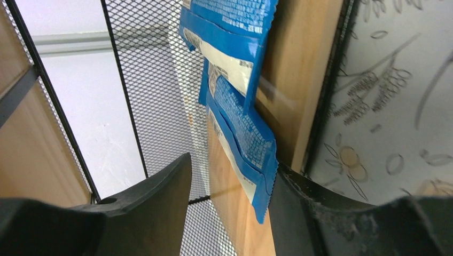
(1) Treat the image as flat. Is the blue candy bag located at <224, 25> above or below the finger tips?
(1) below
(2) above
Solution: 2
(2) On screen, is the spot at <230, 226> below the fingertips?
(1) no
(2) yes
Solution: 2
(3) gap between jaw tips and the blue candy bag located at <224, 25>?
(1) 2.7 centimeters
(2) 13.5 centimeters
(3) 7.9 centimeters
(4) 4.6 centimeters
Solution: 3
